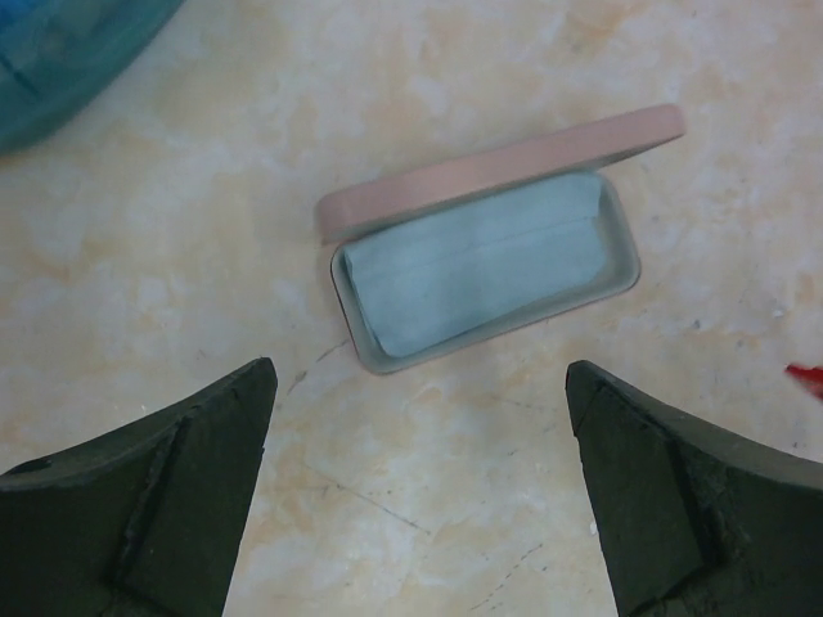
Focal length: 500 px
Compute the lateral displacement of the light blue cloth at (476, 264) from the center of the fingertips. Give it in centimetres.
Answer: right 2.9
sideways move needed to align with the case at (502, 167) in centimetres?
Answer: right 3.0
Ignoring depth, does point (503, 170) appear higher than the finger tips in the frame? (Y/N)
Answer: Y.
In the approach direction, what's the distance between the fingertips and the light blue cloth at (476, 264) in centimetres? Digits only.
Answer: 11.2
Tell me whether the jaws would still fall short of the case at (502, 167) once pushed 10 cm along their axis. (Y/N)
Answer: N.
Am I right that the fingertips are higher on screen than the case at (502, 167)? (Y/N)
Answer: N.
